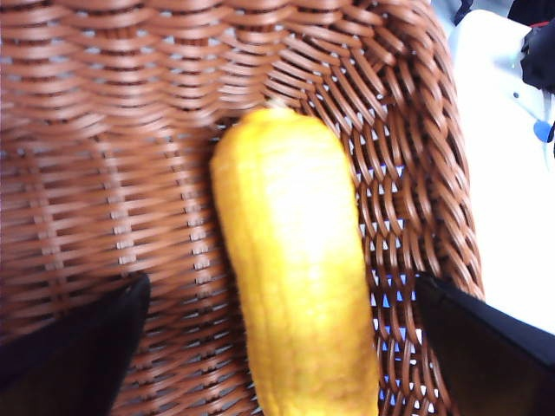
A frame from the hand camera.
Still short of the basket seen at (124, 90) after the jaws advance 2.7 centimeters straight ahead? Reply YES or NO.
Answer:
NO
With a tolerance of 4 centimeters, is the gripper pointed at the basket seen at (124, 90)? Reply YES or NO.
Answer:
NO
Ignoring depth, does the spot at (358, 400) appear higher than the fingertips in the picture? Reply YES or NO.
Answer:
NO
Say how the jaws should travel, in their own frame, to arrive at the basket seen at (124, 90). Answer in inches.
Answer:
1.9 to the left / 2.5 up / 0.5 forward
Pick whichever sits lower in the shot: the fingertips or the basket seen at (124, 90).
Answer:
the fingertips
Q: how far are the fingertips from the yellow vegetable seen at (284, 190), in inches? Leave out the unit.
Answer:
1.3
